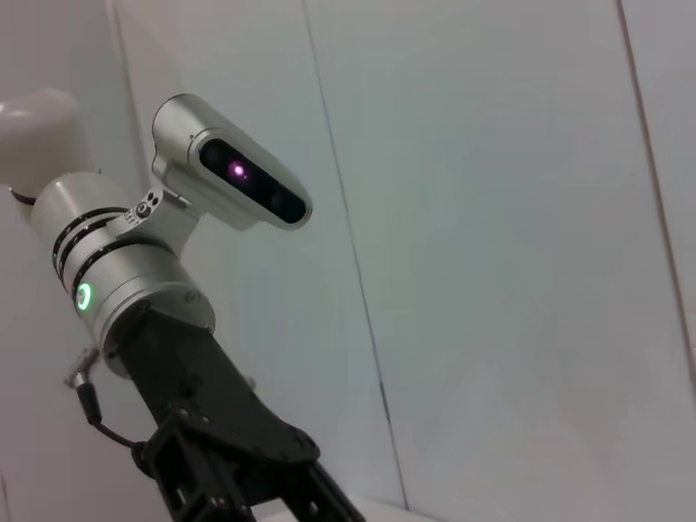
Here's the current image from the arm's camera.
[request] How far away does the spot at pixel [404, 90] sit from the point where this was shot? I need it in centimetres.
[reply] 61.7 centimetres
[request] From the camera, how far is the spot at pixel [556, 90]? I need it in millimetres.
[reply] 477 millimetres
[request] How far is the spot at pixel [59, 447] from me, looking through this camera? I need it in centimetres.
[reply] 144.2 centimetres
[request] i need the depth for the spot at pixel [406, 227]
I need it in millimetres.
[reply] 660 millimetres
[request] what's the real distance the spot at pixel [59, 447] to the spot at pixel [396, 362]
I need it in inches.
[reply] 40.6 inches
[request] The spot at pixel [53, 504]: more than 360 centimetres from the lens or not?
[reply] Nope
